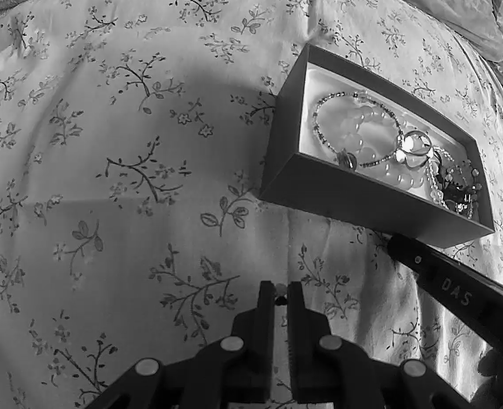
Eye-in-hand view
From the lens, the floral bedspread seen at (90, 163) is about 15.2cm away.
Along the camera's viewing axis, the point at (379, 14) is 26.4cm out.
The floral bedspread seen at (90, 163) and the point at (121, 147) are 2.3cm apart.
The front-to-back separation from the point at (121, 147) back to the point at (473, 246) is 4.9cm.
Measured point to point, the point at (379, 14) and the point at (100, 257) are 39.1cm apart.
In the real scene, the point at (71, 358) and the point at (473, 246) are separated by 34.3cm, point to point.
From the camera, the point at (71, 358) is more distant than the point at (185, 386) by 4.9cm.
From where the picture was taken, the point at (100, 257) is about 13.4cm away.
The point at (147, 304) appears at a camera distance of 13.0cm.
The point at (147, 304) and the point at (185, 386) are 7.9cm apart.
